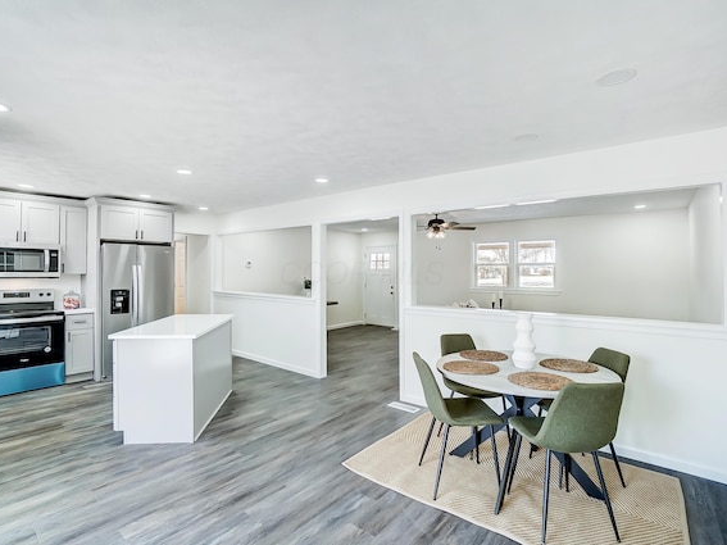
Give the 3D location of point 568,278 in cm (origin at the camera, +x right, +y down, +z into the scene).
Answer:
(377, 12, 712)

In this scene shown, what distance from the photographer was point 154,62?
180 cm

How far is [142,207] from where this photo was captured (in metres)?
5.48

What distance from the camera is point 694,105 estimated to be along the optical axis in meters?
2.33

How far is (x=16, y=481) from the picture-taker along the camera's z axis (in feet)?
8.78

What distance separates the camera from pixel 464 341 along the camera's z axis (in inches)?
143

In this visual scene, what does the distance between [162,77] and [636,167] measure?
3290mm

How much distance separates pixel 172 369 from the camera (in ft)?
10.8

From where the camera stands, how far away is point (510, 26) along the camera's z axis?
1.56 m

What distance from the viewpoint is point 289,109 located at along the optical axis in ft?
7.77

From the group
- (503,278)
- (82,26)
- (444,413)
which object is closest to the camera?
(82,26)

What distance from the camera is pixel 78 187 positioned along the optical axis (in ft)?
14.8

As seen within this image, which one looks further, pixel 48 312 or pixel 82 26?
pixel 48 312

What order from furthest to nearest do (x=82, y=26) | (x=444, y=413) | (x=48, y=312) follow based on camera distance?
(x=48, y=312) → (x=444, y=413) → (x=82, y=26)

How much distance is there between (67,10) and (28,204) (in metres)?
4.58

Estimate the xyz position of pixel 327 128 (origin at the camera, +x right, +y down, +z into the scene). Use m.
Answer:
(-0.25, -1.01, 2.70)

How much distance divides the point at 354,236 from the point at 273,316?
15.0 ft

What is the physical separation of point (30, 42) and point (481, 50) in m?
1.95

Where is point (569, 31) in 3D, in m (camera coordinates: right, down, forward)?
(0.85, -1.00, 1.60)

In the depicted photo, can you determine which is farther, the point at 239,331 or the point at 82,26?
the point at 239,331

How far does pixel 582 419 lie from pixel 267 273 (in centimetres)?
642

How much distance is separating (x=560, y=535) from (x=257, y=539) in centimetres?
167

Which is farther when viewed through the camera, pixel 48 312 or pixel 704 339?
pixel 48 312
